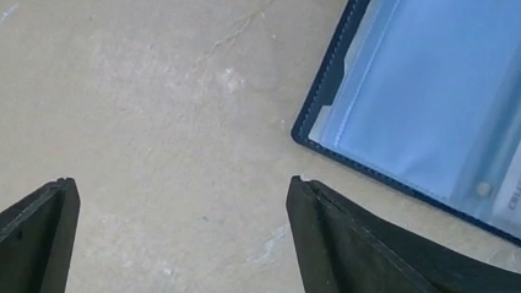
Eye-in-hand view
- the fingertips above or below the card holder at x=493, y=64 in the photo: below
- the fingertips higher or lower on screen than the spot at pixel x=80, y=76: lower
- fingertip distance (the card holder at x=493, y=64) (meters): 0.140
